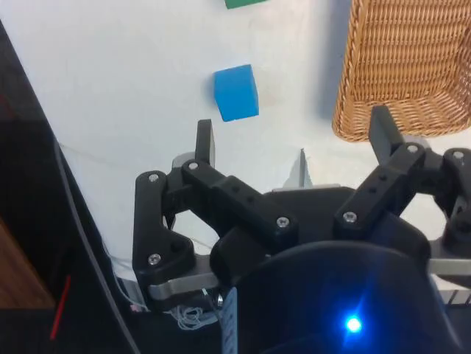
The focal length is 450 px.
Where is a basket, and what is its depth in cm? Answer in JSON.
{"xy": [408, 59], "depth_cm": 57.5}
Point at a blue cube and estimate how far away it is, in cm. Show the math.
Pixel: (236, 96)
Edges: (230, 68), (241, 118)
Size in pixels = sqrt((241 - 230)**2 + (118 - 68)**2) = 51 px
Actual size ~ 6.7 cm
Distance from the camera = focal length * actual size / size in pixels = 450 * 6.7 / 51 = 59.1 cm
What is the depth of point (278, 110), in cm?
64.9
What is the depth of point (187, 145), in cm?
70.1
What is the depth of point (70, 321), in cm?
111.6
